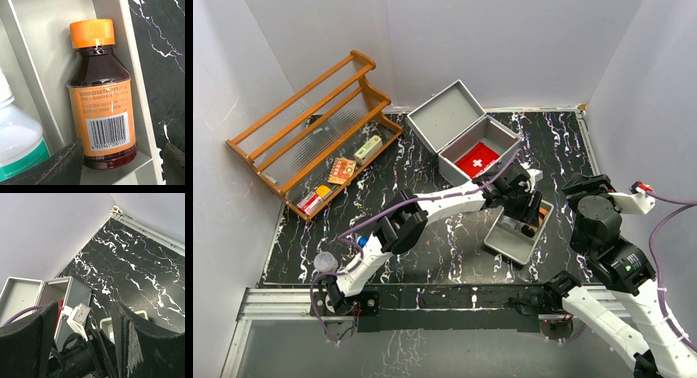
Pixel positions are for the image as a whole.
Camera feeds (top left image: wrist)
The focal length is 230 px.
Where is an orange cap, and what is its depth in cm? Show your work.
Position in the image: (93, 34)
Edge pixels: (71, 35), (113, 31)
Span in pixels = √((113 − 71)² + (35 − 31)²) = 42 px
Actual span ≈ 2.7 cm
Distance = focal length × actual span / span in pixels = 230 × 2.7 / 42 = 14.8 cm
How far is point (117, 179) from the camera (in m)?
0.177
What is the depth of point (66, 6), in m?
0.159
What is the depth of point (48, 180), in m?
0.083
